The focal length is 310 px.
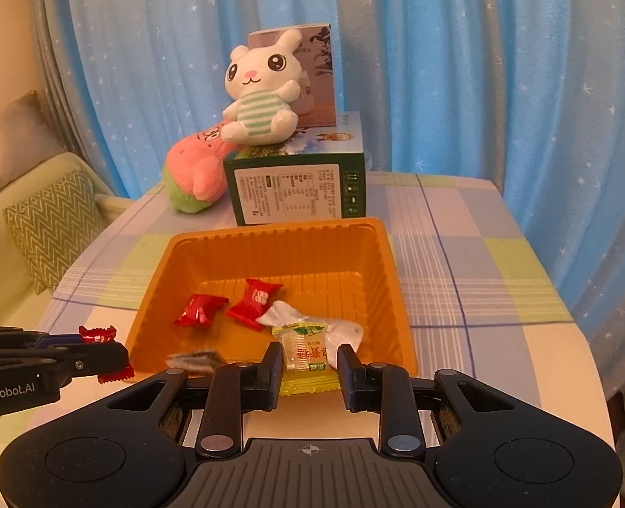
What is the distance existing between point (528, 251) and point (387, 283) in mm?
286

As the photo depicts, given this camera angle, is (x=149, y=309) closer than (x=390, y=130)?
Yes

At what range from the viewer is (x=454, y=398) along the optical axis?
0.07 meters

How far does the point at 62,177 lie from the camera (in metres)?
0.99

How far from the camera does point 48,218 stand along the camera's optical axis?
0.89 metres

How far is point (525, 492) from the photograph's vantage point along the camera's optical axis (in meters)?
0.03

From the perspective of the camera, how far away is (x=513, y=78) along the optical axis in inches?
19.02

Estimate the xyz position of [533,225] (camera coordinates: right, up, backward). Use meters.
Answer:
(0.574, 0.084, -0.682)

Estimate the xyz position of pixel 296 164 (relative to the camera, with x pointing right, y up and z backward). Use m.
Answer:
(-0.022, 0.125, -0.430)

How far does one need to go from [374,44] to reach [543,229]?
0.59 m

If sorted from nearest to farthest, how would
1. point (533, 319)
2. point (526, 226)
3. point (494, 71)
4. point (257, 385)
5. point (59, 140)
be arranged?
point (257, 385) → point (533, 319) → point (494, 71) → point (526, 226) → point (59, 140)

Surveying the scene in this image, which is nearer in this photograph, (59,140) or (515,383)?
(515,383)

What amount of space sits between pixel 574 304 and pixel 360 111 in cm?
85.3

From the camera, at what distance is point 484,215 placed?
0.50 metres

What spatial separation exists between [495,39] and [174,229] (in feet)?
2.27

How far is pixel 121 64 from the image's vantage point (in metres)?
0.85

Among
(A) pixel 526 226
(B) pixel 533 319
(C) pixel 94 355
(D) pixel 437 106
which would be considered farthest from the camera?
(A) pixel 526 226

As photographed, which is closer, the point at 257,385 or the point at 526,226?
the point at 257,385

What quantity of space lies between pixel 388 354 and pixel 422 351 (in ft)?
0.21

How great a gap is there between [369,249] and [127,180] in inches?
50.34

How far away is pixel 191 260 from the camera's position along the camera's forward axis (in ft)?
1.31

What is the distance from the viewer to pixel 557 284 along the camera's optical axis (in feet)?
2.19

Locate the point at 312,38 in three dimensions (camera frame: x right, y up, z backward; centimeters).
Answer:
(0.0, 34.8, -42.9)
